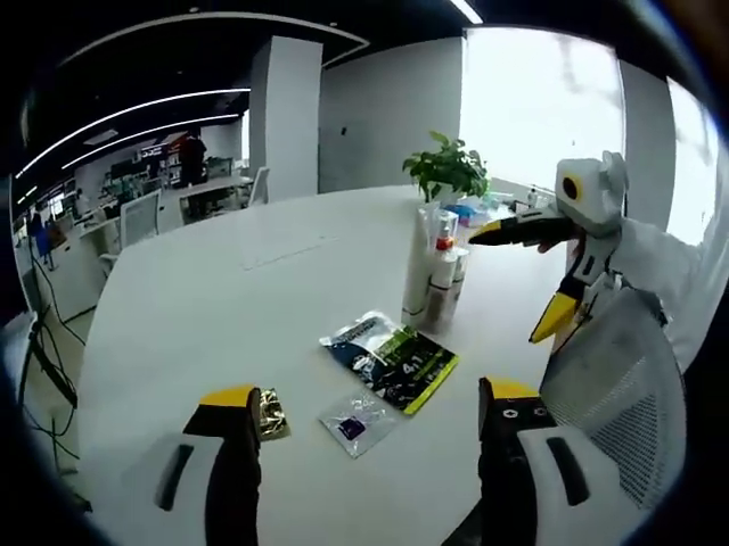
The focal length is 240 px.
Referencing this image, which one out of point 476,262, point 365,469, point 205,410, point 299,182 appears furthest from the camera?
point 299,182

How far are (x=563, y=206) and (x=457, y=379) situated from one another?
0.246 m

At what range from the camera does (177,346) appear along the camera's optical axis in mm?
279

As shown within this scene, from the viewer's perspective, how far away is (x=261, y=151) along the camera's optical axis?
2506 millimetres

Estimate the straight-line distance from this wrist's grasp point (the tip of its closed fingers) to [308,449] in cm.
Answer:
15.5

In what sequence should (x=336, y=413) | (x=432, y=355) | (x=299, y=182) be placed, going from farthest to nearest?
(x=299, y=182), (x=432, y=355), (x=336, y=413)

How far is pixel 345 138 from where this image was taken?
3167 millimetres

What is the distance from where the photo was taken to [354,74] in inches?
104.21

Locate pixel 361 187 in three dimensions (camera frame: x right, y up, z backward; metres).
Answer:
(-0.107, 1.230, -3.306)

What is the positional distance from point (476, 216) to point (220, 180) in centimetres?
286.0

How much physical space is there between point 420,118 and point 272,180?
1942mm

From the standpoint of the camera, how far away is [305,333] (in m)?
0.342

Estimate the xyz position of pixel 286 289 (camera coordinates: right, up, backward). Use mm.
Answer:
(-156, -31, -439)

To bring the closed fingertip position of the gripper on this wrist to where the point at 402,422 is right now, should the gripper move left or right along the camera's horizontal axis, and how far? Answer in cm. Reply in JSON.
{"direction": "right", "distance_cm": 3.9}

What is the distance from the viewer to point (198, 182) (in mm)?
2387

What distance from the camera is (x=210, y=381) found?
0.242 metres

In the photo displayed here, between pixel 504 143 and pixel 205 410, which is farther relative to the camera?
pixel 504 143

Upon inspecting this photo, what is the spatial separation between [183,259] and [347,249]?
0.470m

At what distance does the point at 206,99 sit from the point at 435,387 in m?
6.015

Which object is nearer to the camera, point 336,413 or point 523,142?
point 336,413

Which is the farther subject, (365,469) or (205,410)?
(365,469)

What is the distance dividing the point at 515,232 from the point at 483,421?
0.232m

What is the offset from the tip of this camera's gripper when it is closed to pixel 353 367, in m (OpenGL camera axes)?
(-0.017, -0.068, -0.163)

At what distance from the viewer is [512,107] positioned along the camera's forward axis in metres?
1.658

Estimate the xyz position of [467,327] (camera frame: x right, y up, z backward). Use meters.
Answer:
(0.160, -0.088, -0.365)

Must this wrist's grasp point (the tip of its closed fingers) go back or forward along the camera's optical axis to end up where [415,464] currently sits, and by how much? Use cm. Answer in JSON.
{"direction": "forward", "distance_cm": 5.5}

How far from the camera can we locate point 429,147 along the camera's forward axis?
2.445 meters
